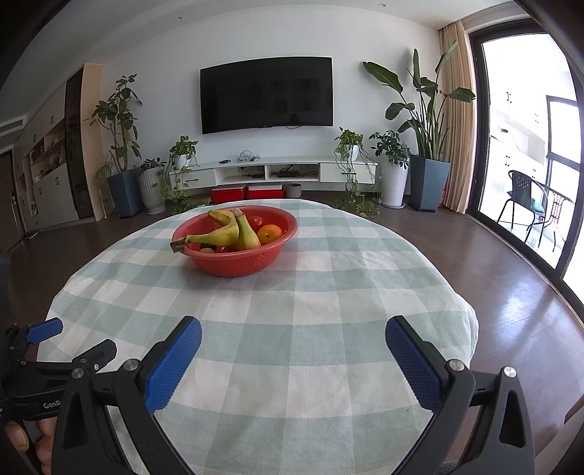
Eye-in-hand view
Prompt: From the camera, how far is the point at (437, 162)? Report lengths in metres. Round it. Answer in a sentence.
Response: It's about 1.7 m away.

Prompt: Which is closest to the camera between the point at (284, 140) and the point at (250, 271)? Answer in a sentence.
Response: The point at (250, 271) is closer.

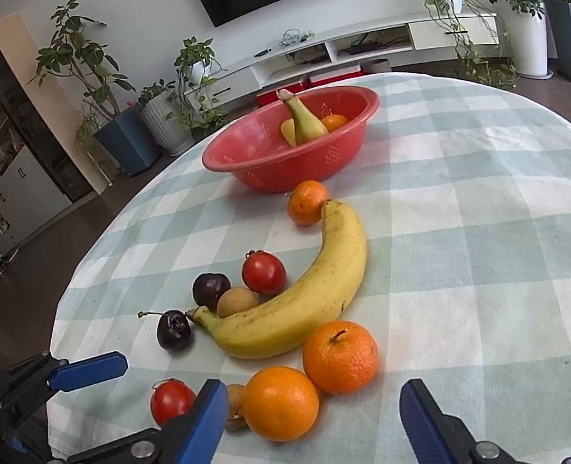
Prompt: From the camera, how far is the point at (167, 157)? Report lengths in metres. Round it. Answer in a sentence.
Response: It's about 2.5 m away.

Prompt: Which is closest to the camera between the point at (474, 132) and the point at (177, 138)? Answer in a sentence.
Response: The point at (474, 132) is closer.

